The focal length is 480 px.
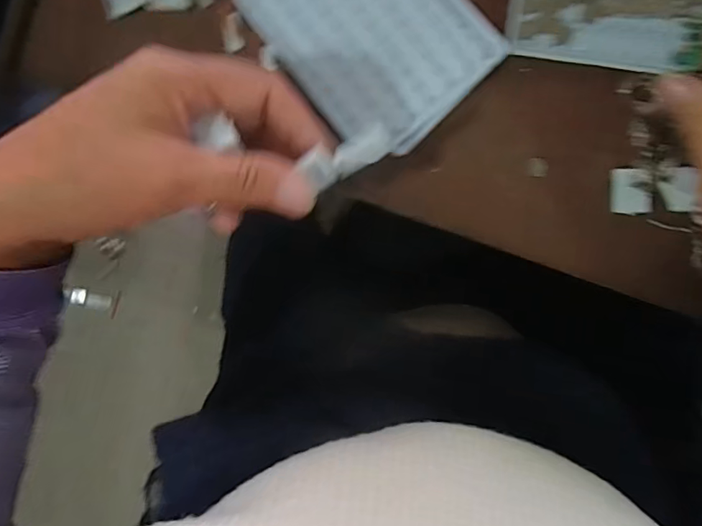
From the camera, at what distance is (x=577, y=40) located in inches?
11.13

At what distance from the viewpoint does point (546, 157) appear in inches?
11.43

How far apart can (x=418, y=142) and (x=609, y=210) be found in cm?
12.7

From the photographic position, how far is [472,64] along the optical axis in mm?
291

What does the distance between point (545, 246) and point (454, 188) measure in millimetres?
70

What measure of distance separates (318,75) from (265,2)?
5.4 cm

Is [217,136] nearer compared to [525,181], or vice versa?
[217,136]

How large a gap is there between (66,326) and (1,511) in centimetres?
96.3

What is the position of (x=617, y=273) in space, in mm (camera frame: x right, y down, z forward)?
(170, 6, 284)

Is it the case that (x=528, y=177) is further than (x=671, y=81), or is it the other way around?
(x=528, y=177)

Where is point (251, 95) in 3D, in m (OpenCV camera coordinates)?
(-0.042, -0.075, 0.227)

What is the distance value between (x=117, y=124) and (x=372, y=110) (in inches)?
5.78

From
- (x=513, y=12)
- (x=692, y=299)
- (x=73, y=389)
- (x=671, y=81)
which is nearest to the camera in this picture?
(x=671, y=81)

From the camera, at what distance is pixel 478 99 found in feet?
0.963

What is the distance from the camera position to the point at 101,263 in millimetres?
1182

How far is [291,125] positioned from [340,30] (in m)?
0.103

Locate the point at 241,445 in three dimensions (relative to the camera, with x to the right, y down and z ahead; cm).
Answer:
(-4.7, 8.4, 23.2)

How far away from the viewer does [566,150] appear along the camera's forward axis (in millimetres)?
287

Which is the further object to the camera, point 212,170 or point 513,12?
point 513,12

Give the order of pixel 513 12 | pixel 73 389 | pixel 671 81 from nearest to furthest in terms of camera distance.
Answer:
pixel 671 81 → pixel 513 12 → pixel 73 389

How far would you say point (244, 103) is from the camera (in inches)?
8.98

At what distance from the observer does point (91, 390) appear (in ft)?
3.922

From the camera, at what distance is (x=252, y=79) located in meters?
0.224
